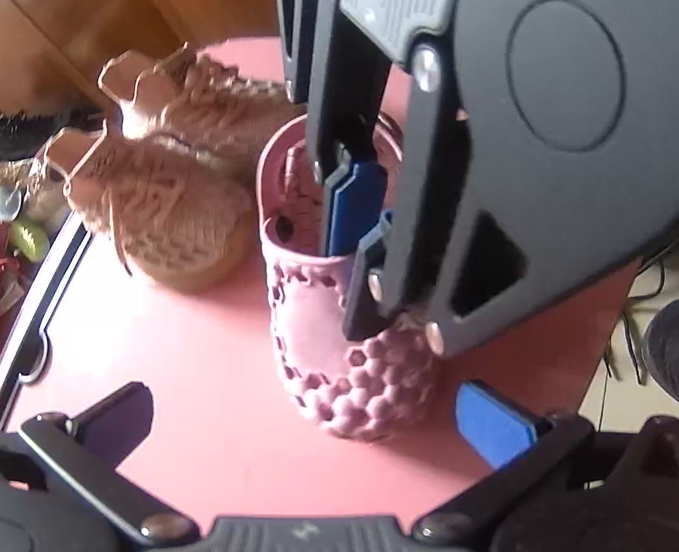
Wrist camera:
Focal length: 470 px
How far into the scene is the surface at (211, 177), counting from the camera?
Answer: 24.9 centimetres.
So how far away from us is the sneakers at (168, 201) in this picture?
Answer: 23.6 centimetres.
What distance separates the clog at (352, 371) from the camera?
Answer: 15.9 centimetres.
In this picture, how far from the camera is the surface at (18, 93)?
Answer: 81.4 centimetres.
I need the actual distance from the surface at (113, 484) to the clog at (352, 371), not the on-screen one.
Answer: 10.2 centimetres.
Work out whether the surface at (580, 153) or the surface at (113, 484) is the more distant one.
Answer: The surface at (113, 484).
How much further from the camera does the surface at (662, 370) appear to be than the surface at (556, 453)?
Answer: 28.6 centimetres.
